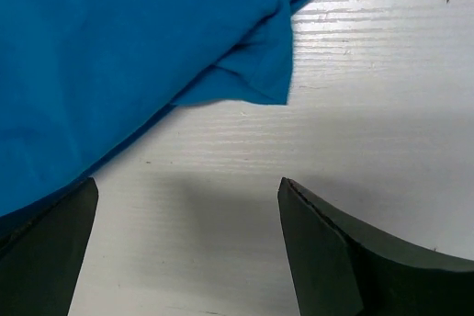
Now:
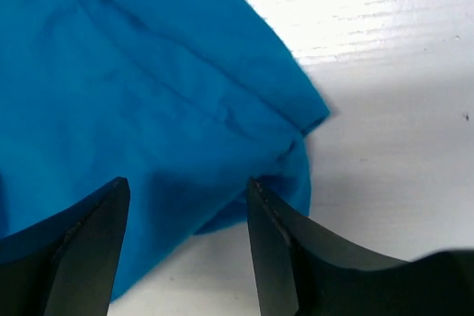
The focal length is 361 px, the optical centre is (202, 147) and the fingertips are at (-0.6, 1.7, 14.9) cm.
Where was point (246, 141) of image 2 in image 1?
[233, 4]
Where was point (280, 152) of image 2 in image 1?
[266, 12]
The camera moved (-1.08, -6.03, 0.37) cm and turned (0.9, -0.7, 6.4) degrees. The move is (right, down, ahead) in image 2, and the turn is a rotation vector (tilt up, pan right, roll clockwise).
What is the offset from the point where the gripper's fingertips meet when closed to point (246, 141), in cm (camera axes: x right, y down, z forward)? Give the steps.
Match in image 1: (233, 4)
Lens distortion: small
With the camera's turn undone = (233, 4) rotated by (-0.9, 0.7, -6.4) degrees = (221, 8)
Shift in y = 8 - 141 = -133 px
Pixels from centre = 8 - 147 = -139 px
Depth = (focal length * move down - pixels from centre * move ahead) / shift = (361 * (-6.03) - (-139) * 0.37) / (-133) = (-2176.83 - (-51.43)) / (-133) = -2125.4 / (-133) = 16.0 cm
Right of the camera = (x - centre x) * depth / focal length = (246 - 202) * 16.0 / 361 = 2.0 cm
Down from the camera = (y - centre y) * depth / focal length = (141 - 147) * 16.0 / 361 = -0.3 cm
From the fingertips = (right, down, depth) - fingertips = (2.0, -0.3, 16.0) - (-0.6, 1.7, 14.9) = (2.6, -2.0, 1.1) cm
Between the fingers? no
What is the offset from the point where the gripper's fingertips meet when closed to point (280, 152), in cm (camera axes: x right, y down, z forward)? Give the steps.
Match in image 1: (266, 12)
Lens distortion: small
With the camera's turn undone = (266, 12) rotated by (-0.9, 0.7, -6.4) degrees = (255, 12)
Shift in y = 12 - 152 = -140 px
Pixels from centre = 12 - 147 = -135 px
Depth = (focal length * move down - pixels from centre * move ahead) / shift = (361 * (-6.03) - (-135) * 0.37) / (-140) = (-2176.83 - (-49.95)) / (-140) = -2126.88 / (-140) = 15.2 cm
Right of the camera = (x - centre x) * depth / focal length = (280 - 202) * 15.2 / 361 = 3.3 cm
Down from the camera = (y - centre y) * depth / focal length = (152 - 147) * 15.2 / 361 = 0.2 cm
From the fingertips = (right, down, depth) - fingertips = (3.3, 0.2, 15.2) - (-0.6, 1.7, 14.9) = (3.9, -1.5, 0.3) cm
Between the fingers? maybe
